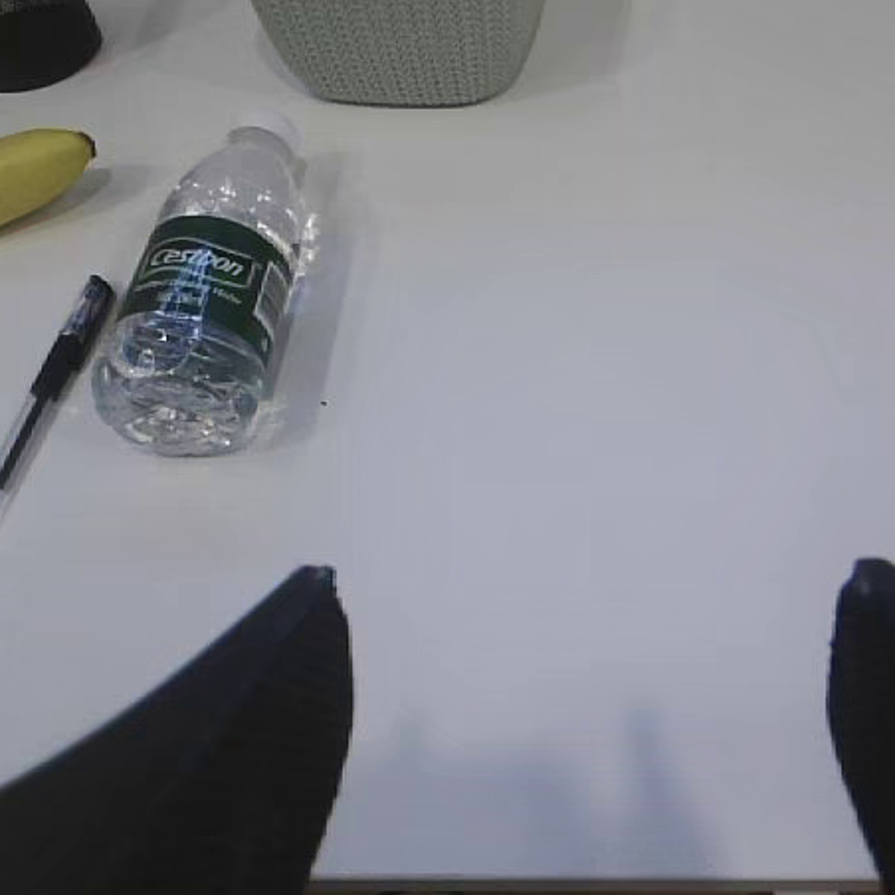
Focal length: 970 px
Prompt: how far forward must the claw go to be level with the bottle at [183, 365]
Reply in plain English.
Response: Looks like 24cm.

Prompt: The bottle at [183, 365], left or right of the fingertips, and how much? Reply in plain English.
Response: 15cm left to line up with the bottle at [183, 365].

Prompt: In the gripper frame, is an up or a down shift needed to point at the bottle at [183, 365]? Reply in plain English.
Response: In the gripper frame, the vertical direction toward the bottle at [183, 365] is down.

